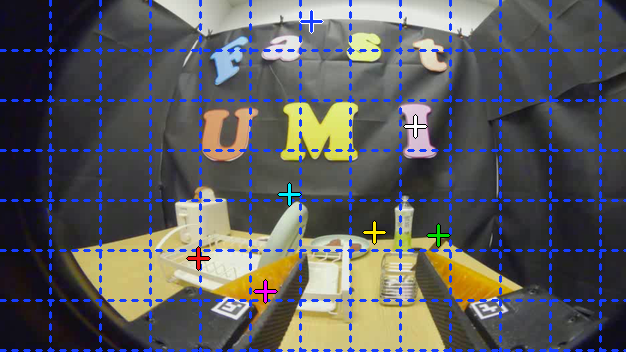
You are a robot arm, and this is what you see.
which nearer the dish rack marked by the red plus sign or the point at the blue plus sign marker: the dish rack marked by the red plus sign
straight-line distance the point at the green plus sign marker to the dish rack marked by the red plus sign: 97 cm
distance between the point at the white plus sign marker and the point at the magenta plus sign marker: 101 cm
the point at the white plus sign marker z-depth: 90 cm
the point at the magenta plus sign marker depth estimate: 10 cm
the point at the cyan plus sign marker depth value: 98 cm
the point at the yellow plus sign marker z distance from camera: 91 cm
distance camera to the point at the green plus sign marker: 85 cm
